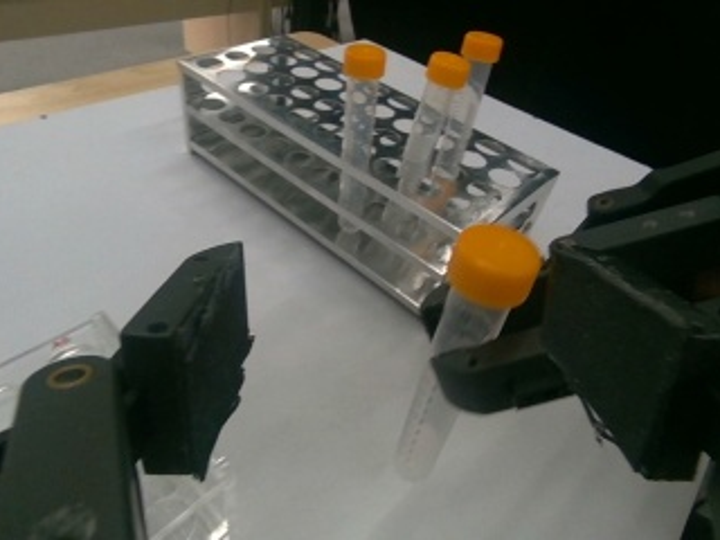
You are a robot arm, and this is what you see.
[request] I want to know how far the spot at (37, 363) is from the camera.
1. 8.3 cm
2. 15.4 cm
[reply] 2.
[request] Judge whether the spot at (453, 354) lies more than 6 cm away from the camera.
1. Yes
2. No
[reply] 1.
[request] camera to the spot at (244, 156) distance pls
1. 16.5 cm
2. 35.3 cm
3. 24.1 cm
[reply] 2.
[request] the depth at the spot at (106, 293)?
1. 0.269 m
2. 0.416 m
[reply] 1.
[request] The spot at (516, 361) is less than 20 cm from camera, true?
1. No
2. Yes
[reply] 2.
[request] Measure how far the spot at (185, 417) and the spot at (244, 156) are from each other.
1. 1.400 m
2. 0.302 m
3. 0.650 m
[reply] 2.
